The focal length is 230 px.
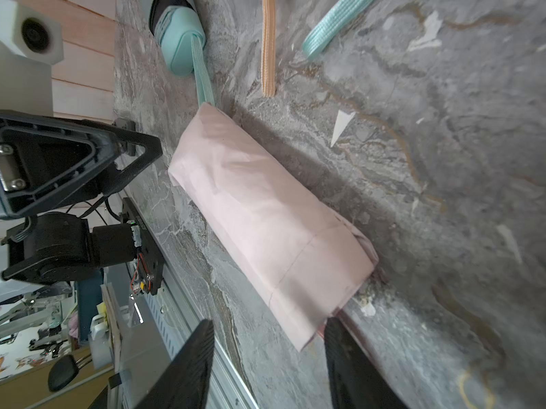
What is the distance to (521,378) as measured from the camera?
0.09 meters

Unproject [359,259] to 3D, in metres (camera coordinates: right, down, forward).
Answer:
(0.038, 0.022, 0.101)

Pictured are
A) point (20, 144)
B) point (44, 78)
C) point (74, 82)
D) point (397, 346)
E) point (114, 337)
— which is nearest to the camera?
point (397, 346)

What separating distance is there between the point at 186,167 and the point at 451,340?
175mm

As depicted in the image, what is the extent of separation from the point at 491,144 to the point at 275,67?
0.401ft

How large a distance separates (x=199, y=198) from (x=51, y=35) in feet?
0.53

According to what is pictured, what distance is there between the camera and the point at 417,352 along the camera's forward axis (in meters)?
0.11

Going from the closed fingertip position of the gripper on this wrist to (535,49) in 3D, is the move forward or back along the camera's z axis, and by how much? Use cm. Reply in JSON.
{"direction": "back", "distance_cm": 1.9}

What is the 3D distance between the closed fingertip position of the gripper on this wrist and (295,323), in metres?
0.02

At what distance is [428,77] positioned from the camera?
0.10 m

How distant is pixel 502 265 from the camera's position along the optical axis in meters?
0.09

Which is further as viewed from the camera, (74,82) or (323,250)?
(74,82)

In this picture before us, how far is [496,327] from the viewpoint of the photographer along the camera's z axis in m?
0.09

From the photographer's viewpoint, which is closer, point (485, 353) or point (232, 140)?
point (485, 353)

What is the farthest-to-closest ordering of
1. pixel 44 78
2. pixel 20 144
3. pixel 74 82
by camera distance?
pixel 74 82 → pixel 44 78 → pixel 20 144

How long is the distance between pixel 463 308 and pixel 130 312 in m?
0.58

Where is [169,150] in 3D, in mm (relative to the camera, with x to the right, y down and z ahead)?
(-135, -66, 295)

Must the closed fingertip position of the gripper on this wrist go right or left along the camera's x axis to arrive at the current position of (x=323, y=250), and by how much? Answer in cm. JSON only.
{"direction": "right", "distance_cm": 2.2}

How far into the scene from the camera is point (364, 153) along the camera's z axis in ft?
0.39

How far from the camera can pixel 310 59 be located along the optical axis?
13.8cm

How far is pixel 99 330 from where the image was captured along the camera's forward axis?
0.62 metres

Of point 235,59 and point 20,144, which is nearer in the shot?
point 20,144

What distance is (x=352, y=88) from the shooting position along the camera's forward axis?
0.398ft

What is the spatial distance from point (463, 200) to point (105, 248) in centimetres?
41.2

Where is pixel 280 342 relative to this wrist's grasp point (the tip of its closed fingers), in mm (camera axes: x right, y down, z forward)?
(5, 47, 78)

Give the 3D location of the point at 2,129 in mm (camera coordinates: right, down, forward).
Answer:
(-161, -42, 134)

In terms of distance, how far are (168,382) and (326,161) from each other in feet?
0.38
